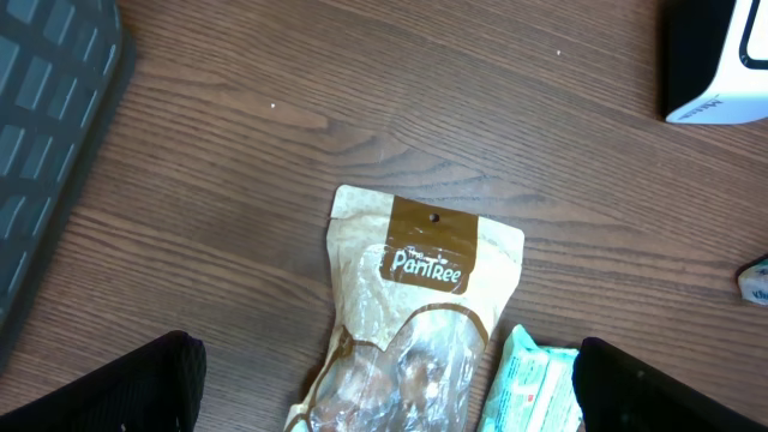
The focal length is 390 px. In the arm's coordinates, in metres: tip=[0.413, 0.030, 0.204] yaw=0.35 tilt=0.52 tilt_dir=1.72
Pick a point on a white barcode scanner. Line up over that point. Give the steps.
White barcode scanner: at (715, 29)
Spot straight below the gripper: (353, 277)
Gap right in the image: about 0.257 m
Gap up in the image: about 0.181 m
Image right, in the arm's axes = (cos(yaw), sin(yaw)) = (cos(0.35), sin(0.35)) = (0.939, 0.343)
Image up, in the arm's axes = (-sin(yaw), cos(yaw)) = (-0.343, 0.939)
Move = gap right * image right + gap up * image up = 0.257 * (0.939, 0.343) + 0.181 * (-0.343, 0.939) = (0.179, 0.258) m
Target = tip + move = (0.413, 0.030) + (0.179, 0.258) = (0.592, 0.288) m
Distance to move = sqrt(0.179^2 + 0.258^2) = 0.314 m
Already lined up (within 0.02 m)? 0.314 >= 0.02, so no
